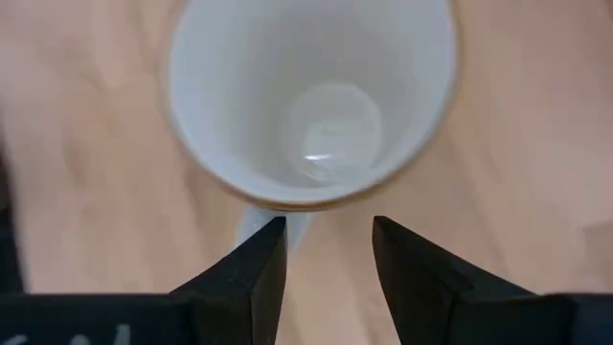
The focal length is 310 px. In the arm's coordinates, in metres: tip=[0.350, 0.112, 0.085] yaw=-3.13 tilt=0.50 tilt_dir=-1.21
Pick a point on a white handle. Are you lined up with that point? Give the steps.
White handle: at (259, 216)
Spot straight below the gripper: (347, 218)
Gap right in the picture ≈ -0.060 m
Gap up in the picture ≈ 0.001 m
Picture right, in the arm's axes = (cos(yaw), sin(yaw)) = (cos(-3.13), sin(-3.13)) = (-1.000, -0.012)
Picture up, in the arm's axes = (-sin(yaw), cos(yaw)) = (0.012, -1.000)
Move = gap right × picture right + gap up × picture up = -0.060 × (-1.000, -0.012) + 0.001 × (0.012, -1.000) = (0.060, 0.000) m
Target = tip + move = (0.350, 0.112) + (0.060, 0.000) = (0.410, 0.112) m
Length of the move = √(0.060² + 0.000²) = 0.060 m
Lined up (within 0.02 m)? 0.060 ≥ 0.02, so no
